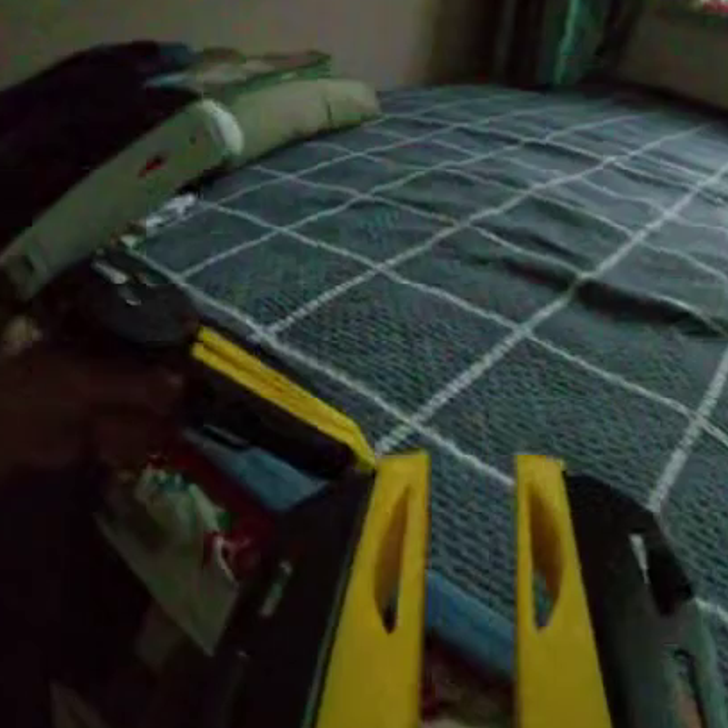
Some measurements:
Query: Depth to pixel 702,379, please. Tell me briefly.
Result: 469 mm from the camera.
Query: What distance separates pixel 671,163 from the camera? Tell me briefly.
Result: Around 1068 mm.
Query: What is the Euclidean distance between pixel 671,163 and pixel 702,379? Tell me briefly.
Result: Approximately 884 mm.
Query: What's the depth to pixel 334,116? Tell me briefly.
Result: About 1251 mm from the camera.
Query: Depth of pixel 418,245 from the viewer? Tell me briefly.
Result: Roughly 714 mm.
